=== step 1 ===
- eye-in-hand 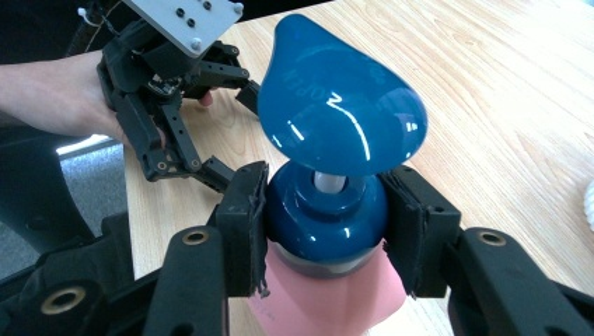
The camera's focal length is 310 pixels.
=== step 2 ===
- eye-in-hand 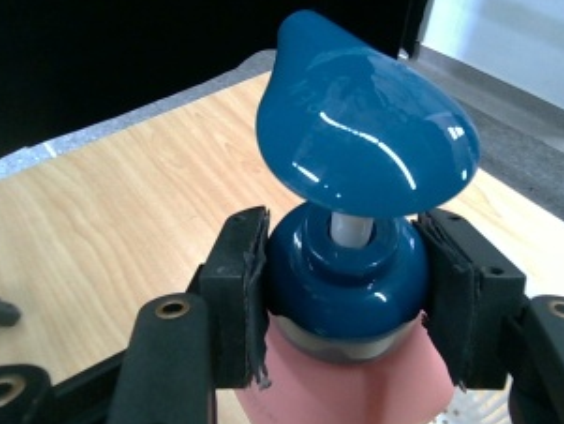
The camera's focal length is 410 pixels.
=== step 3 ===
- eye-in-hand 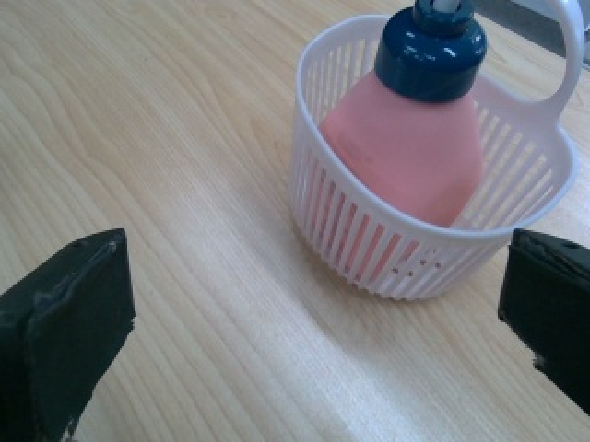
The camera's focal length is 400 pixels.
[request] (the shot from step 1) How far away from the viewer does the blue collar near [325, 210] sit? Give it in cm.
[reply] about 7.4 cm
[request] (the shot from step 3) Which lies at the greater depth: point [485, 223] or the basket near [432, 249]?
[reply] point [485, 223]
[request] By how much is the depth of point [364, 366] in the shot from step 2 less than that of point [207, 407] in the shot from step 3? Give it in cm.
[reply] 10.5 cm
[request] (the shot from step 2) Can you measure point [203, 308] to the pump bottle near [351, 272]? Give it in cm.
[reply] about 2.7 cm
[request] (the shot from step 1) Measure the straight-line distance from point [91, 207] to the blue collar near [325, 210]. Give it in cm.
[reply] about 113.8 cm
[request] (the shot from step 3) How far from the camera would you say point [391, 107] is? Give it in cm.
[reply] about 15.5 cm
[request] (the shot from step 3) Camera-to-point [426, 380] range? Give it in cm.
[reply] about 20.7 cm
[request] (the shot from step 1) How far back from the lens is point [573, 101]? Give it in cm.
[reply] about 29.6 cm
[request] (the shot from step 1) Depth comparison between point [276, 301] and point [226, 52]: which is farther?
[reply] point [226, 52]
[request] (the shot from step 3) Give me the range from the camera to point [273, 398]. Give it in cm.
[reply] about 19.8 cm
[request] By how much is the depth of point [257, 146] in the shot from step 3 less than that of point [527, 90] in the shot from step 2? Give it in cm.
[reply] 121.8 cm
